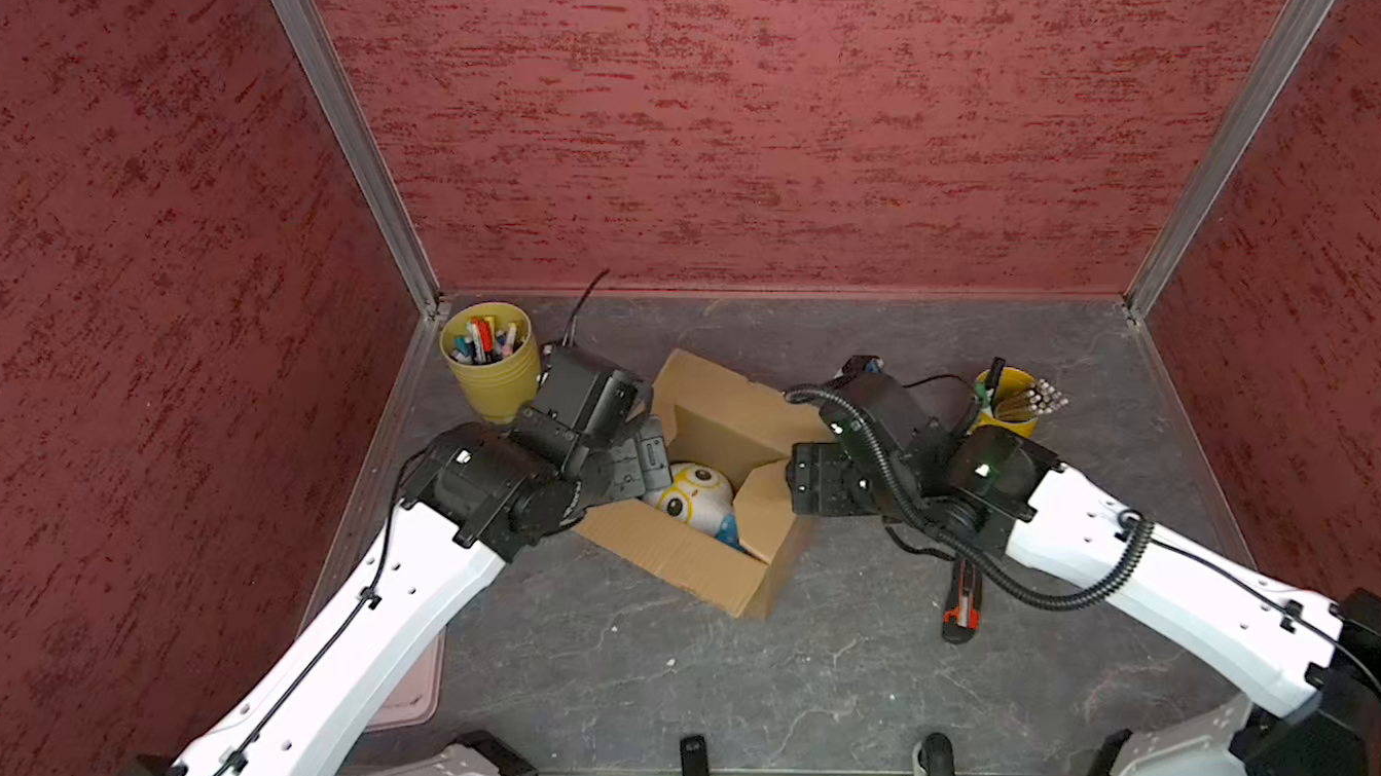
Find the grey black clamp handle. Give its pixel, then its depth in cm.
(935, 775), 74.2 cm
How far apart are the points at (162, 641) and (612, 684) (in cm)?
43.7
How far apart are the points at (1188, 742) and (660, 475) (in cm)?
46.2
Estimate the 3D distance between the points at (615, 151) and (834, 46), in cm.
33.4
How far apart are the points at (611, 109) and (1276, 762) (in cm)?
94.5
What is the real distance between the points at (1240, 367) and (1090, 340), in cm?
21.1
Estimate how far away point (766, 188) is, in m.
1.093
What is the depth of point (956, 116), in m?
1.000
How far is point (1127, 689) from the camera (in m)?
0.852
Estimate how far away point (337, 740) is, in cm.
41.1
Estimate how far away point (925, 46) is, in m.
0.924
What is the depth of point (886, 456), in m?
0.552
